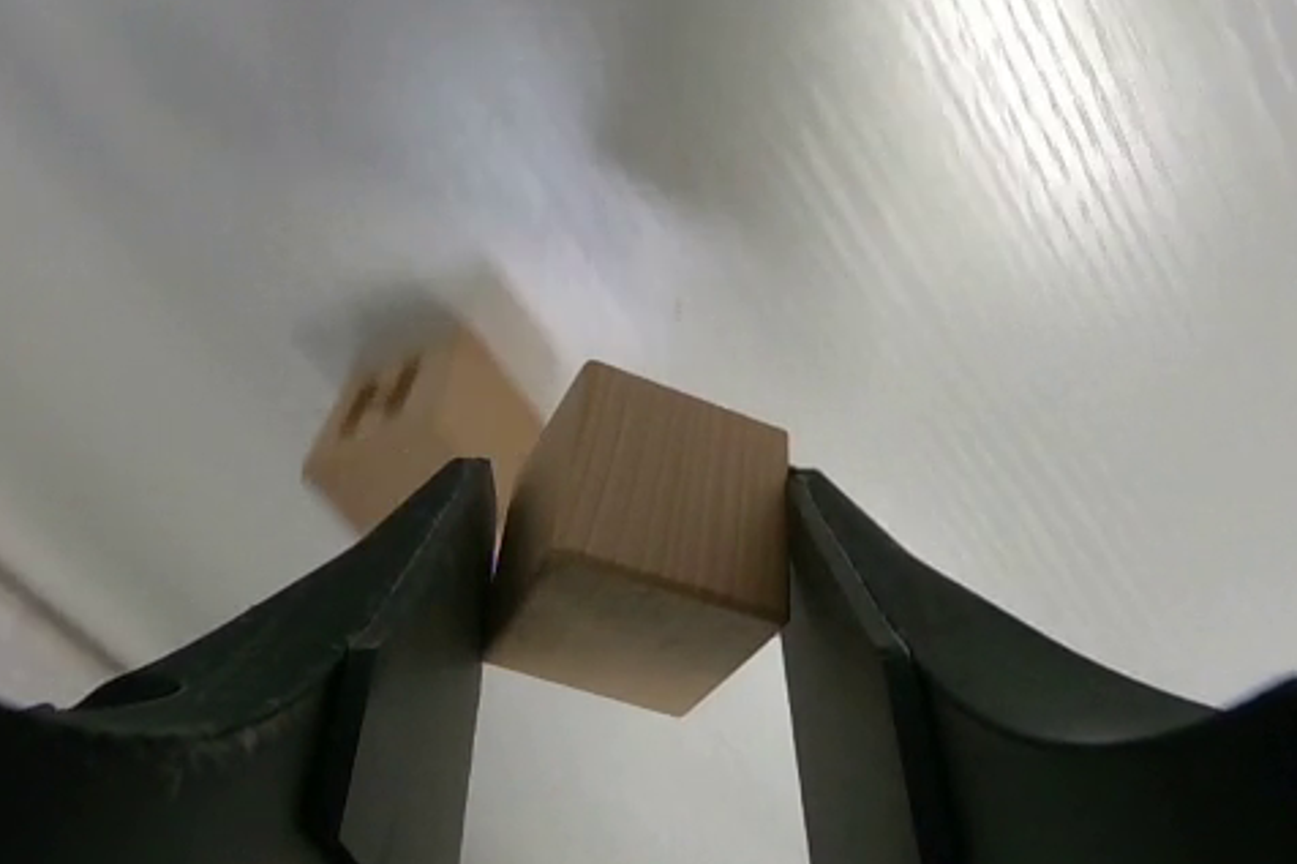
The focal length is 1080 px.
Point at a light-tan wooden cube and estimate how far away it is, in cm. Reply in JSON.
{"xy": [641, 541], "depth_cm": 12.3}
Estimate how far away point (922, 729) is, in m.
0.07
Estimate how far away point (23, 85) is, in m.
0.18
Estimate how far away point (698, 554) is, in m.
0.12
